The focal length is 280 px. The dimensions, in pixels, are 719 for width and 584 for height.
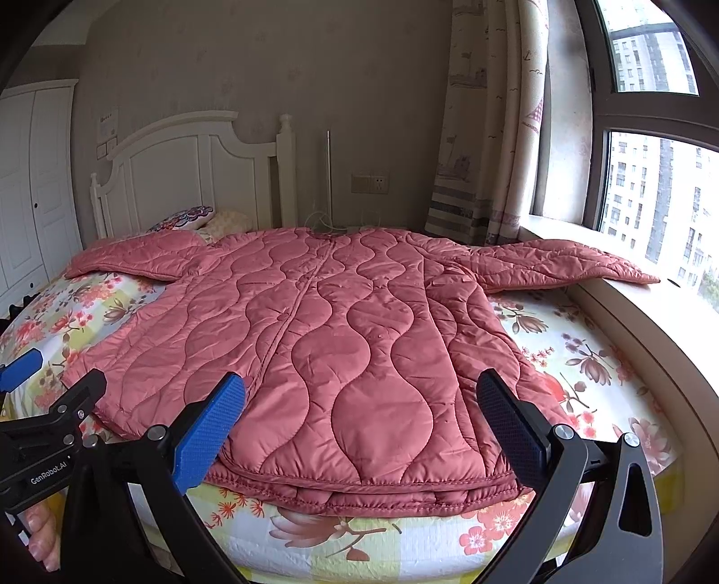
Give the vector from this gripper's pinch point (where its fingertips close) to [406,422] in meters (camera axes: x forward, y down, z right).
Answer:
(0.067, 0.059, 0.033)

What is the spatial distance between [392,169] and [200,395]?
48.54 inches

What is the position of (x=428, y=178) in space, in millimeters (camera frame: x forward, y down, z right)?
(1204, -559, 315)

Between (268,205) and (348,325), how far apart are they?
1.139m

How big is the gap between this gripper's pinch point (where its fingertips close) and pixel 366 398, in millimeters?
100

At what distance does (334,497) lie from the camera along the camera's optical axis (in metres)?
0.159

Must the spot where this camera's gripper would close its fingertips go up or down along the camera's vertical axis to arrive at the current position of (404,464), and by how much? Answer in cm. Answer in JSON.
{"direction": "down", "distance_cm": 7.9}

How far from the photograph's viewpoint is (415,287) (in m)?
0.386

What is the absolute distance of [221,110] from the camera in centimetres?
102.0

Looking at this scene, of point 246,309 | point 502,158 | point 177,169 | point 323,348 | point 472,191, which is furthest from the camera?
point 177,169

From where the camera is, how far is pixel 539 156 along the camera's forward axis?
707 millimetres

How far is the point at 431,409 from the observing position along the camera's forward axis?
205 mm

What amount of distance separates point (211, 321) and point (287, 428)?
18.8 cm

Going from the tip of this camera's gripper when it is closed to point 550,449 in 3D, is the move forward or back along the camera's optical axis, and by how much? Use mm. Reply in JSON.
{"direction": "back", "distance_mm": 73}

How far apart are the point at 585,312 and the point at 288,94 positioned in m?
1.380

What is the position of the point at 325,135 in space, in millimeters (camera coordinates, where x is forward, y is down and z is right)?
(1120, -743, -170)

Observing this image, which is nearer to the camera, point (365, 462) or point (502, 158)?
point (365, 462)

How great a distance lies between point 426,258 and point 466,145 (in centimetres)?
65.2

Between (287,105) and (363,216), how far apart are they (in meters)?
0.672

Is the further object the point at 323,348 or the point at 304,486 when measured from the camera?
the point at 323,348

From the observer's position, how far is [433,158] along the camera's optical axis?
1154 mm

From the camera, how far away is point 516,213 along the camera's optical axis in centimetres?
58.6

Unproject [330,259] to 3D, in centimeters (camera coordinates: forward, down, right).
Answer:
(49.4, -6.7, -5.6)

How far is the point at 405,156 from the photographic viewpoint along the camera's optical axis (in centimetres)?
115.9

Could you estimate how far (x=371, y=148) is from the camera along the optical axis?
1147 millimetres

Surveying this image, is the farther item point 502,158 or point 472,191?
point 472,191

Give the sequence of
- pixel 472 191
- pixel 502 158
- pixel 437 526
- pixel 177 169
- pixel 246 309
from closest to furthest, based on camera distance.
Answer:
pixel 437 526
pixel 246 309
pixel 502 158
pixel 472 191
pixel 177 169
